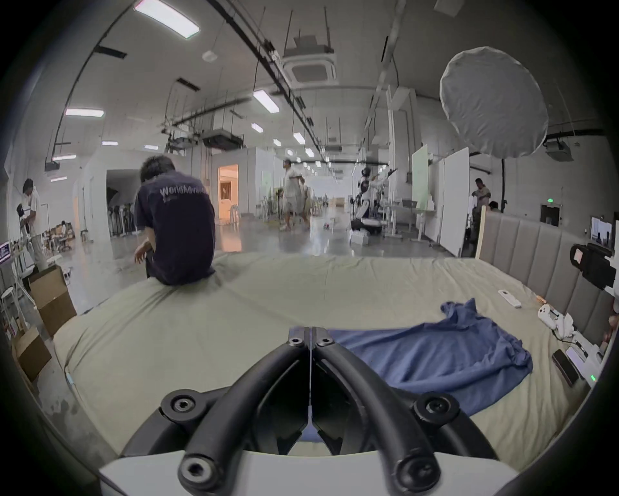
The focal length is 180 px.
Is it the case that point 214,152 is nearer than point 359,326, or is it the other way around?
point 359,326

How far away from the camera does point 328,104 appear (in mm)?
5533

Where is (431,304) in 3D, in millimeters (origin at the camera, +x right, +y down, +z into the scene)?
(430, 195, 537)

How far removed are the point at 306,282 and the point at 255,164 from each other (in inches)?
274.71

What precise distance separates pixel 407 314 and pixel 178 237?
34.62 inches

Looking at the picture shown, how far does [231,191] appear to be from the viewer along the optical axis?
681.1 centimetres

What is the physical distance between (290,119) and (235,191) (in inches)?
144.65

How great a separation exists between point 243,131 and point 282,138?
1675mm

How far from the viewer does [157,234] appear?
0.553m

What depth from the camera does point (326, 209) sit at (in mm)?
6680

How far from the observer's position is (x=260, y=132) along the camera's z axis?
6.551 metres

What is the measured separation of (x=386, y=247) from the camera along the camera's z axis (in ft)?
10.329

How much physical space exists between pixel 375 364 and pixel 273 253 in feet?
2.934

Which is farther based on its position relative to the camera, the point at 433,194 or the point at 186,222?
the point at 433,194

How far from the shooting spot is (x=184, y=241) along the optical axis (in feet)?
2.114

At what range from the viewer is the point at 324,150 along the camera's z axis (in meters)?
6.864

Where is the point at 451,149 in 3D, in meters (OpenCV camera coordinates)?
(5.180, -3.632, 4.733)

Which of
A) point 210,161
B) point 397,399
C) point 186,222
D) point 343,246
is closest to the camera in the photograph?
point 397,399

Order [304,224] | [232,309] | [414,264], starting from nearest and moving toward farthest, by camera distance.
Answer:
[232,309] < [414,264] < [304,224]

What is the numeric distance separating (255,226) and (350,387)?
18.393 ft

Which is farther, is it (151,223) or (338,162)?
(338,162)

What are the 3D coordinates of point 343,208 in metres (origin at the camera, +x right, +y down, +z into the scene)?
(1.223, -1.474, 6.536)

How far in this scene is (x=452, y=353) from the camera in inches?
12.32
